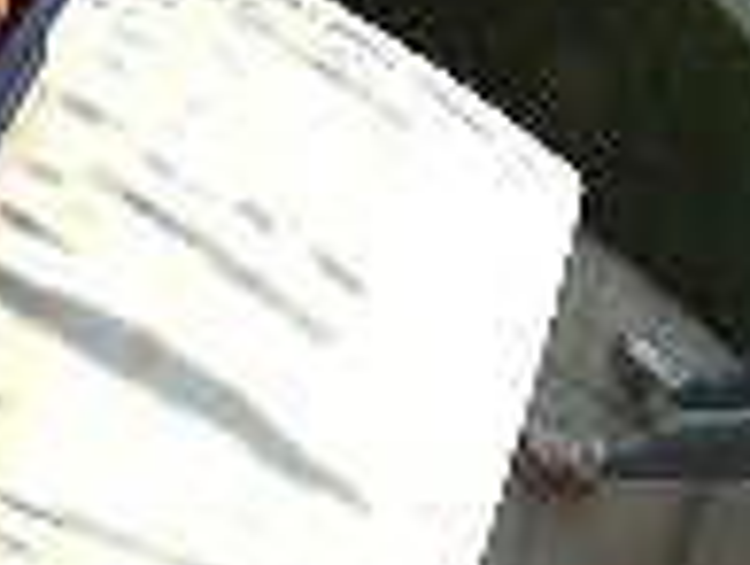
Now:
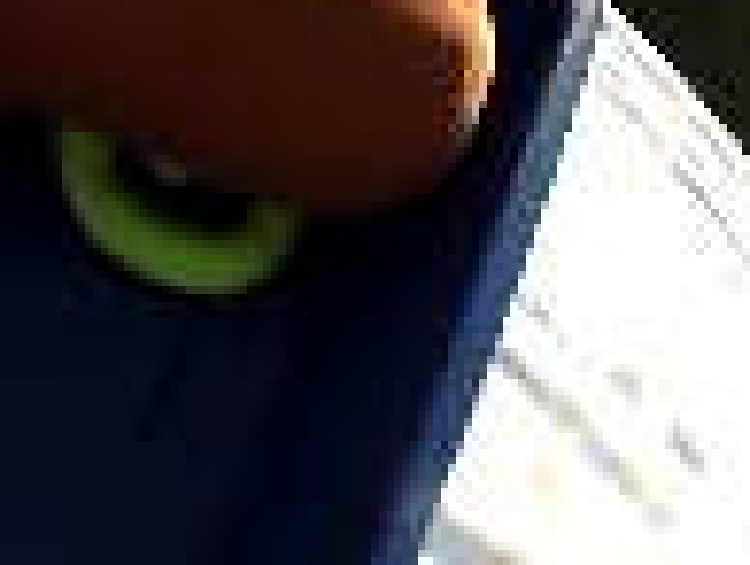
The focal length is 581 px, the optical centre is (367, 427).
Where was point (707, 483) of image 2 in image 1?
[370, 304]
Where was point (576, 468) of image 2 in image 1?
[207, 280]
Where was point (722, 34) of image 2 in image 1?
[597, 16]
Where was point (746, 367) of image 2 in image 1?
[415, 212]
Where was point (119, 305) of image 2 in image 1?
out of view
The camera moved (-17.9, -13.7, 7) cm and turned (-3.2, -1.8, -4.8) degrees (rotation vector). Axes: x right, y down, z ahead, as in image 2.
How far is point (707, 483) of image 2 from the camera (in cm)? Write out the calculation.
Match in image 1: (370, 304)
Lens distortion: too large to triangulate
Depth ≈ 31.9 cm
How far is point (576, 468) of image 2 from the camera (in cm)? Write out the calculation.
Match in image 1: (207, 280)
Lens distortion: small
Corrected for the turn = (207, 280) rotated by (3.2, 1.8, 4.8) degrees = (238, 234)
Shift in x = 238 − 576 = -338 px
Pixels from centre = 238 − 367 = -129 px
Depth = (focal length × move right − pixels from centre × move ahead) ÷ shift = (581 × (-17.9) − (-129) × 7) ÷ (-338) = (-10399.9 − (-903)) ÷ (-338) = -9496.9 ÷ (-338) = 28.1 cm
